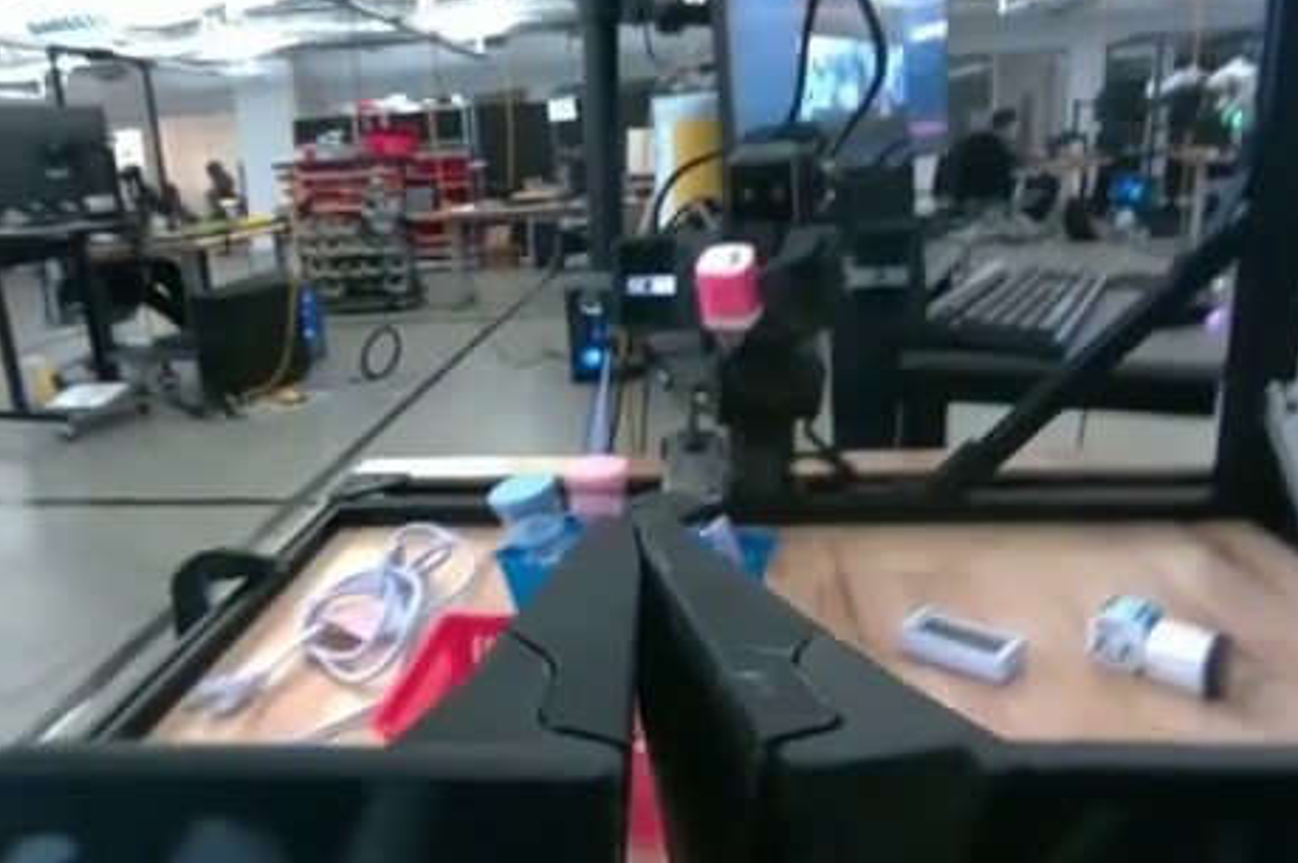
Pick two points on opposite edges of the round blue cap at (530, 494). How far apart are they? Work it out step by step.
Physical span ≈ 4.4 cm
Opposite edges: (489, 505), (557, 488)
Span in pixels = √((557 - 489)² + (505 - 488)²) = 70 px
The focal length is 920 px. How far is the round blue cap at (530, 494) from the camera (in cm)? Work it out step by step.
Distance from the camera = focal length · physical span / span in pixels = 920 · 4.4 / 70 = 57.8 cm
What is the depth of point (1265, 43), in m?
0.62
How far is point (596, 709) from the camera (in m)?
0.06
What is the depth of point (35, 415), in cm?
391.7
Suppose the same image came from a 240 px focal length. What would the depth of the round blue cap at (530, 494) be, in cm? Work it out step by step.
Distance from the camera = focal length · physical span / span in pixels = 240 · 4.4 / 70 = 15.1 cm
